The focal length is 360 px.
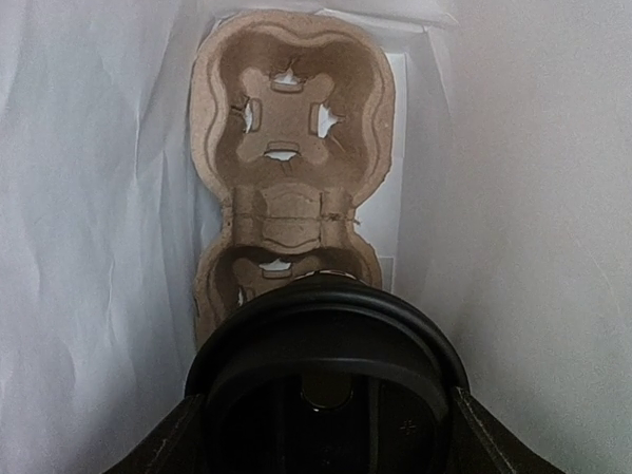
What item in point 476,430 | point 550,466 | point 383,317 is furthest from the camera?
point 383,317

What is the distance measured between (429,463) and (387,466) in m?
0.012

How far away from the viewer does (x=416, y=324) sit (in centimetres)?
9.4

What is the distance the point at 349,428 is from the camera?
0.292 ft

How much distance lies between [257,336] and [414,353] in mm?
40

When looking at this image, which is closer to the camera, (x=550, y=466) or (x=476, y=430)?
(x=550, y=466)

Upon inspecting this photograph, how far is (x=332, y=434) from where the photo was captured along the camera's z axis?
89 millimetres

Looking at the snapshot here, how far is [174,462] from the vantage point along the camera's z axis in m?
0.070

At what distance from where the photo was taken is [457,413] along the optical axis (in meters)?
0.083

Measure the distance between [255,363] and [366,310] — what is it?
0.032 metres

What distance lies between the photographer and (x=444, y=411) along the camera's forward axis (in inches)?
3.18

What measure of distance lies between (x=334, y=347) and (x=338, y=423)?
28 mm

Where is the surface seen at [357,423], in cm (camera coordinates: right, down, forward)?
(1.1, 5.1, 8.9)

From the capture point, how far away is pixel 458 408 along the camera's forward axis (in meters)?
0.083

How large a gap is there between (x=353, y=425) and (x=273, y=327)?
0.035 m

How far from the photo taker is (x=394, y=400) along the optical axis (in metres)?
0.087

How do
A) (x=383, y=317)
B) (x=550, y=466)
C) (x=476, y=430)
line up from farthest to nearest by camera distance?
(x=383, y=317) > (x=476, y=430) > (x=550, y=466)

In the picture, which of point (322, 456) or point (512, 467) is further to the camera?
point (322, 456)

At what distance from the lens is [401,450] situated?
8.5 centimetres

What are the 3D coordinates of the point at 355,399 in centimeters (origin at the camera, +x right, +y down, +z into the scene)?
(1.0, 4.4, 9.0)

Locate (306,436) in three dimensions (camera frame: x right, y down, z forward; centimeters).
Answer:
(-0.3, 5.5, 8.8)
